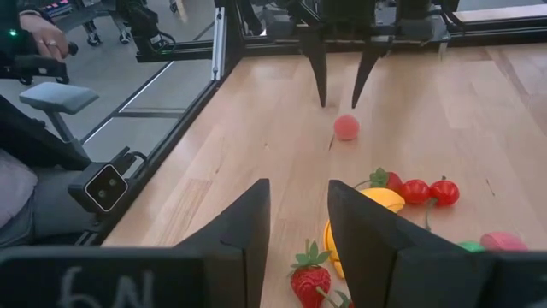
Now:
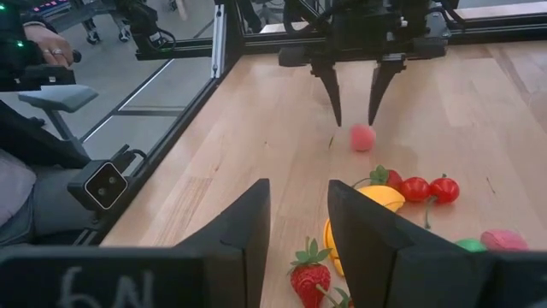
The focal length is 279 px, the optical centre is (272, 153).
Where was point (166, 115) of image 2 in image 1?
[166, 117]
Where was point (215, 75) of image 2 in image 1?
[216, 77]
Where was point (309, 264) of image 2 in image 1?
[309, 267]
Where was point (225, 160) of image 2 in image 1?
[225, 162]
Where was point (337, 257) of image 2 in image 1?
[337, 260]
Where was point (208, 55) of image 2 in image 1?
[209, 57]
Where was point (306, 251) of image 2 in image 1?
[306, 254]
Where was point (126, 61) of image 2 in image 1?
[126, 63]
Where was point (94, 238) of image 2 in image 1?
[95, 239]
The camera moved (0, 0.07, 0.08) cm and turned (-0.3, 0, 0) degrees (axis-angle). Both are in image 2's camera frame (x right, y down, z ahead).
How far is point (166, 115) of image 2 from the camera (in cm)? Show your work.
Match in image 1: (166, 117)
Lens distortion: small
With the camera's turn undone = (166, 117) rotated by (0.3, 0, 0) degrees = (166, 116)
Parallax in y = 116 − 115 = 1 px, too small to triangulate
Depth ≈ 212.6 cm
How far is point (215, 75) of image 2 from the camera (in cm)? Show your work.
Match in image 1: (216, 77)
Lens distortion: small
With the camera's turn undone = (216, 77) rotated by (0.3, 0, 0) degrees = (216, 75)
Parallax in x = 216 − 215 = 1 px, too small to triangulate
Depth ≈ 57.2 cm
